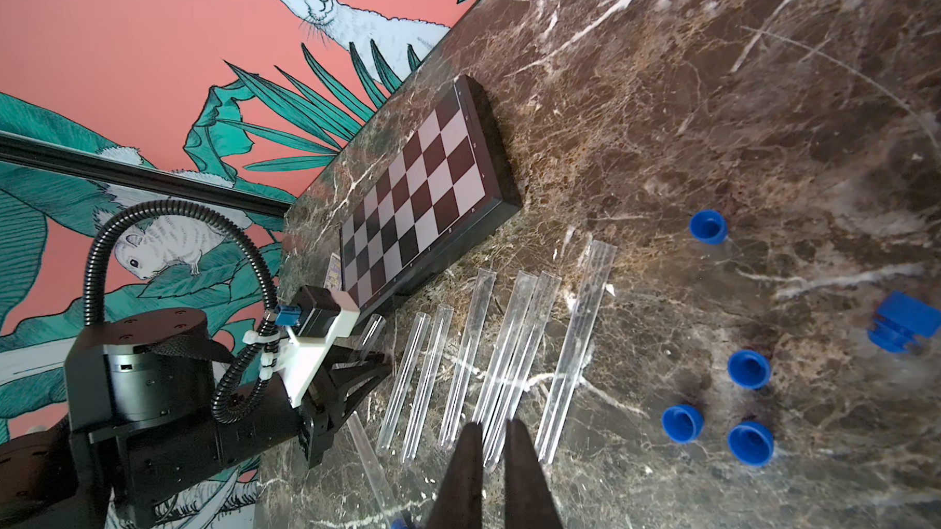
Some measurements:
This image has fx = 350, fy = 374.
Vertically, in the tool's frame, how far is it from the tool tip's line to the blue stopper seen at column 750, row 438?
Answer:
I'd say 6.1 cm down.
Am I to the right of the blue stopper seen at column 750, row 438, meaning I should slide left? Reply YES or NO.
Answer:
NO
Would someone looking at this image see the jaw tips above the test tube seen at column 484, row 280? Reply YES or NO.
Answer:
NO.
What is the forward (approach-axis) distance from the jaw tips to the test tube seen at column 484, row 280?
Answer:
Around 20.2 cm to go.
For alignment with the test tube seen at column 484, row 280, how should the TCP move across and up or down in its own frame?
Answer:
It's 0.5 cm left and 8.3 cm down.
